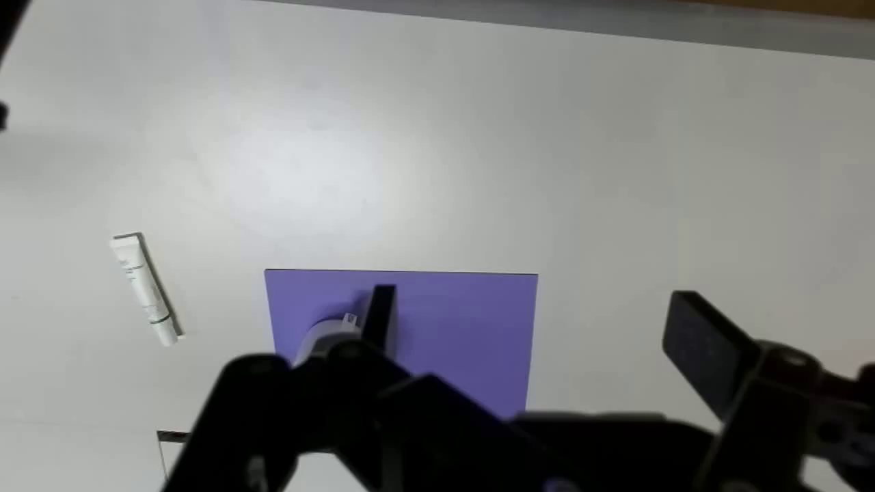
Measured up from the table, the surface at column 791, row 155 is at 0.000 metres.
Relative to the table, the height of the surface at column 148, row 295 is 0.017 metres.
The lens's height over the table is 0.527 metres.
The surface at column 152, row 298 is 0.016 metres above the table.
